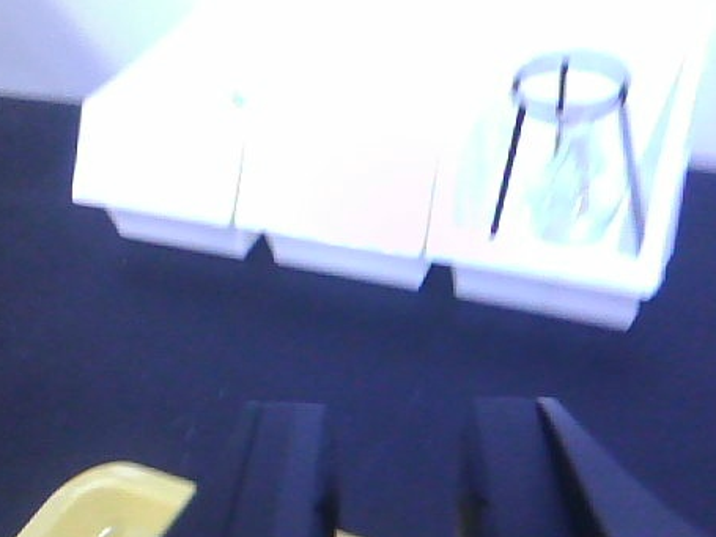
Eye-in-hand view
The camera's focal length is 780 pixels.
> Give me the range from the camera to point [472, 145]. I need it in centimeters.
Its depth is about 56.0 cm.
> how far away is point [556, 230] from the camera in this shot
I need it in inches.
Depth: 23.2 in.
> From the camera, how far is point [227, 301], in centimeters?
I'd say 63.0 cm.
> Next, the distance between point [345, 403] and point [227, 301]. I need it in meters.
They're about 0.155 m apart.
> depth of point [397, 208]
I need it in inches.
That's 22.0 in.
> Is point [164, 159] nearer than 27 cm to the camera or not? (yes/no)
No.
